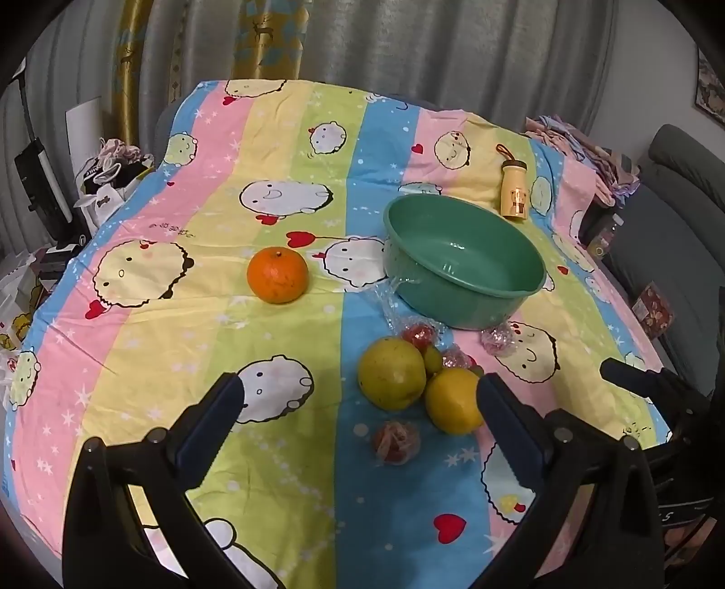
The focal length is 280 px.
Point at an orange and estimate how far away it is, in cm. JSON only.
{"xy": [277, 277], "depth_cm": 26.0}
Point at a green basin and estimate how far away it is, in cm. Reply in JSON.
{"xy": [469, 268], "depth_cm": 38.5}
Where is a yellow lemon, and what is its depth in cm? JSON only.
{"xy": [451, 407], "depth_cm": 18.8}
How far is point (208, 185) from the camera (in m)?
0.44
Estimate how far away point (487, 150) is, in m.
0.55
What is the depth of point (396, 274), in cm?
29.1
